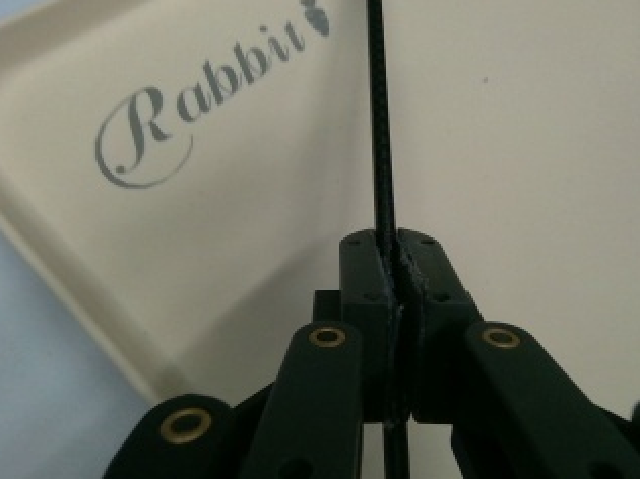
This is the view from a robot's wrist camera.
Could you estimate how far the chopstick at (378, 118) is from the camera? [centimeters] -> 11.7 cm
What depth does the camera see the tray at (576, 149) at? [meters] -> 0.162 m
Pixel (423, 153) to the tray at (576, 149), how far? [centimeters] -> 6.1 cm
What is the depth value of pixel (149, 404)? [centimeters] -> 11.9 cm
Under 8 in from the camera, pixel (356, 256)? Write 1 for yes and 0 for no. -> 1
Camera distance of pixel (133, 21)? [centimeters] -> 16.4 cm
